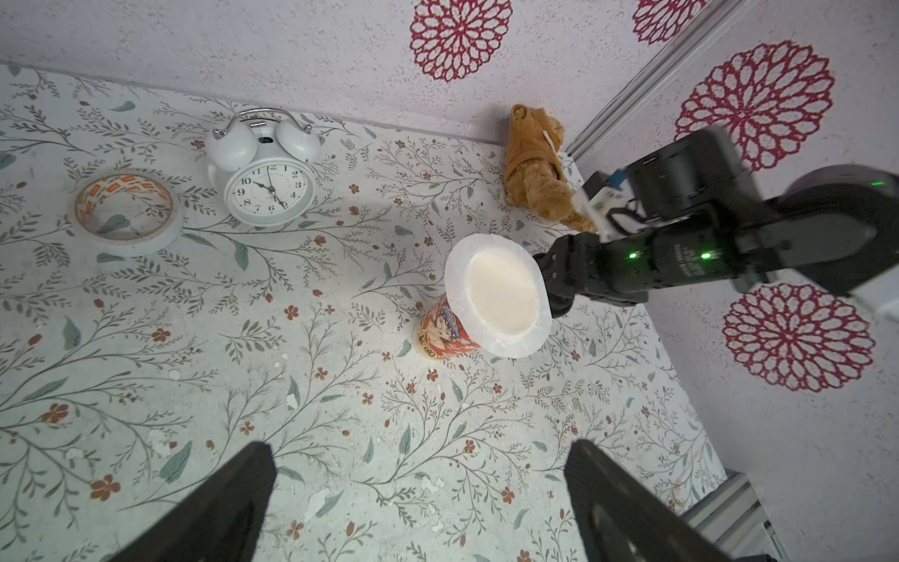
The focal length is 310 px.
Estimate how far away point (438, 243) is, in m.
0.507
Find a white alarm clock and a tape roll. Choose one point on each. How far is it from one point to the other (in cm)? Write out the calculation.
White alarm clock: at (260, 153), depth ≈ 31.9 cm
Tape roll: at (126, 213), depth ≈ 35.3 cm
Gap across the image ≈ 17.6 cm
Depth gap = 35.3 - 31.9 = 3.4 cm
Straight-line distance = √(gap across the image² + depth gap²) = √(17.6² + 3.4²) = 17.9 cm
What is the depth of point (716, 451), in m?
0.624
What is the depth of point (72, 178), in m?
0.349
